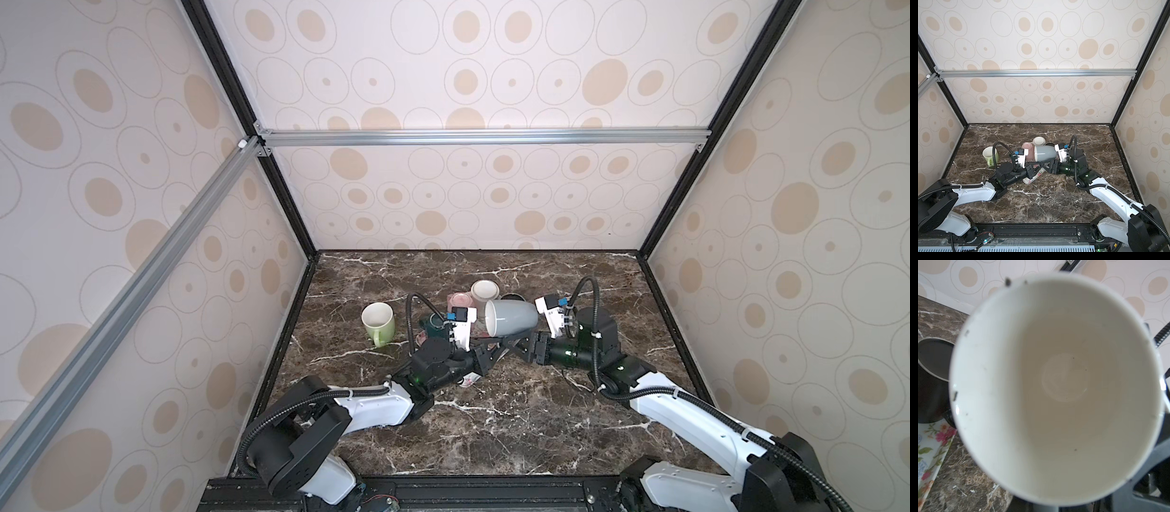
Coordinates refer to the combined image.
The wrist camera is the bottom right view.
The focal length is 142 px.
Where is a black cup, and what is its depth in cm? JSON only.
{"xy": [920, 390], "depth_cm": 18.1}
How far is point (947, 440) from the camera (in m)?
0.220
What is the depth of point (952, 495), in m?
0.198
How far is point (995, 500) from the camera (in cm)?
23.3
